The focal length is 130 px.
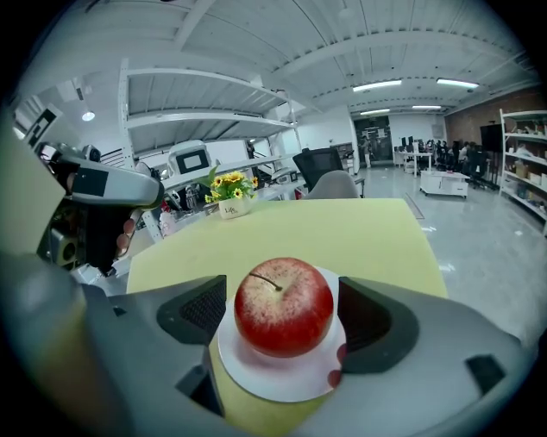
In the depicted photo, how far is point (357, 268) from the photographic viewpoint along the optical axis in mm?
156

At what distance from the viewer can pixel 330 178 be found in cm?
86.8

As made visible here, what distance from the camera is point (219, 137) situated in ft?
4.502

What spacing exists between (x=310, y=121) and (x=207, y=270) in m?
5.906

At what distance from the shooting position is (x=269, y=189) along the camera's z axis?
176.1 cm

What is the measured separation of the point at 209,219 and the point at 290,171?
1527mm

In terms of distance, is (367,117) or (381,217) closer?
(381,217)

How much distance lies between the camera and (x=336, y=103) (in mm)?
3563

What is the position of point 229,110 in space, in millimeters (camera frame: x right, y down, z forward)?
(-634, -1514, 1459)

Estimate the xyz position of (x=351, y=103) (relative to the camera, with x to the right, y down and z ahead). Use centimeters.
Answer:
(293.1, -435.6, 342.0)

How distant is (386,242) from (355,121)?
6.392m

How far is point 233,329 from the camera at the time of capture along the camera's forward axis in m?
0.111

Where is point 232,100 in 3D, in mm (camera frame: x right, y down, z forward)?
(-515, -1457, 1229)

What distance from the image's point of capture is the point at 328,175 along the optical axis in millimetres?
887

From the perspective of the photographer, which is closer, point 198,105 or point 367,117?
point 198,105

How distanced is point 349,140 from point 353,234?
5.443 metres

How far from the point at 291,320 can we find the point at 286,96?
7.655ft

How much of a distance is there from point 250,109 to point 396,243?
2305mm

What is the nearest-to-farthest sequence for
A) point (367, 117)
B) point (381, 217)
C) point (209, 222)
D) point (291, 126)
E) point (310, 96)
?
point (381, 217) < point (209, 222) < point (291, 126) < point (310, 96) < point (367, 117)

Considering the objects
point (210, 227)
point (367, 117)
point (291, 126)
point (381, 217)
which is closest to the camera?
point (381, 217)

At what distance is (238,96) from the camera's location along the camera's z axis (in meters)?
1.181

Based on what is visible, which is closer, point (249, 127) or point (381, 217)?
point (381, 217)

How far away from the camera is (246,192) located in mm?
470
